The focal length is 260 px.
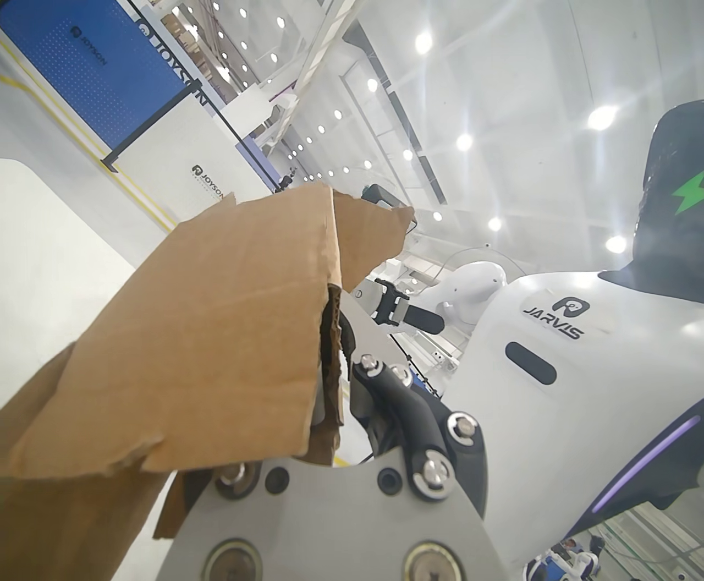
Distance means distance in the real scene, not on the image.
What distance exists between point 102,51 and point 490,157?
16.809 feet

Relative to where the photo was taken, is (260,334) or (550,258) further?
(550,258)

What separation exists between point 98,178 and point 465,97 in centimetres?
486.4

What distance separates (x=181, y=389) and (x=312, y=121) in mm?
8305

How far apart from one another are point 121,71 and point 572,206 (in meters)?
5.68

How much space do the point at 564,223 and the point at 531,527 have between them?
5.20 meters

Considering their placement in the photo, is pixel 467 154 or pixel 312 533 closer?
pixel 312 533

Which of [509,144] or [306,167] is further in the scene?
[306,167]

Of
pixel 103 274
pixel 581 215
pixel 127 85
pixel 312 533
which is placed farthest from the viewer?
pixel 581 215

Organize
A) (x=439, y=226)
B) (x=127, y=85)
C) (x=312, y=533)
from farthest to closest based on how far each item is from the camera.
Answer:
(x=439, y=226)
(x=127, y=85)
(x=312, y=533)

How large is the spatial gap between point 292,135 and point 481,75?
4.99 metres

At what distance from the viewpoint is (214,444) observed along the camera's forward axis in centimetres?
5.4

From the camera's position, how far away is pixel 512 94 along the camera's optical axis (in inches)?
133.16

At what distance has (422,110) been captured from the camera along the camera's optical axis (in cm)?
463.7

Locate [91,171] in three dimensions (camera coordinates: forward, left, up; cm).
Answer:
(209.5, 208.7, 105.5)

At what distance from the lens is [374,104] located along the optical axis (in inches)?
208.16

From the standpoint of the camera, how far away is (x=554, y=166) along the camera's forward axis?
11.783 ft

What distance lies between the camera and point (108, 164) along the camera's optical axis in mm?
2345

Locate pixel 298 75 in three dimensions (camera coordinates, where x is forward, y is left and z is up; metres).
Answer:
(5.596, 0.844, 4.854)

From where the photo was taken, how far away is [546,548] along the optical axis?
272 mm

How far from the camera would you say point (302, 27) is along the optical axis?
4.65 meters

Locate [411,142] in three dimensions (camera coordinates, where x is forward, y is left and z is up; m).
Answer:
(5.299, -1.538, 3.123)

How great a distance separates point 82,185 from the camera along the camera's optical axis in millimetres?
1883
